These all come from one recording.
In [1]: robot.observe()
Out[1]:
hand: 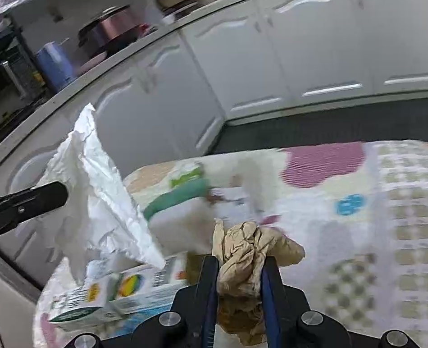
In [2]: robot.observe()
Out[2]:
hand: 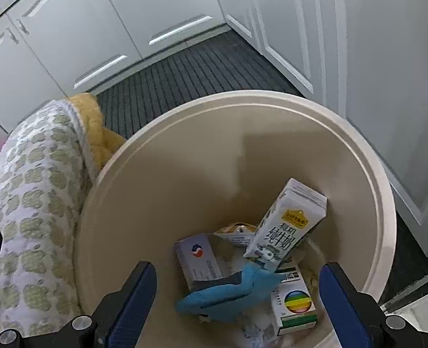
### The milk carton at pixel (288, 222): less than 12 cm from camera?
Nope.

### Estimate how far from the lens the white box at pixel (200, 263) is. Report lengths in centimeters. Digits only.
36.4

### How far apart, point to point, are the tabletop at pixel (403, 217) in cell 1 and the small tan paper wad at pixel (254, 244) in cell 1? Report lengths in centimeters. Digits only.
19.4

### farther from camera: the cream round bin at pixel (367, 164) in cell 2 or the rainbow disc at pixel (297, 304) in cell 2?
rainbow disc

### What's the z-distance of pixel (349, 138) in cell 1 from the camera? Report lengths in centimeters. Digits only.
116.7

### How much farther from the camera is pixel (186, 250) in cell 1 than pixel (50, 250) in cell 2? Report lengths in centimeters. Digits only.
13.0

